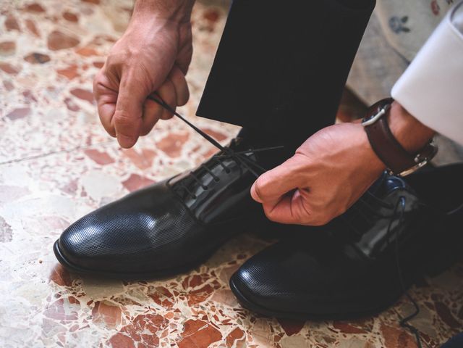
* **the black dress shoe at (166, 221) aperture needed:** 95 millimetres
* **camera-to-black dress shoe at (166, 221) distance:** 795 millimetres
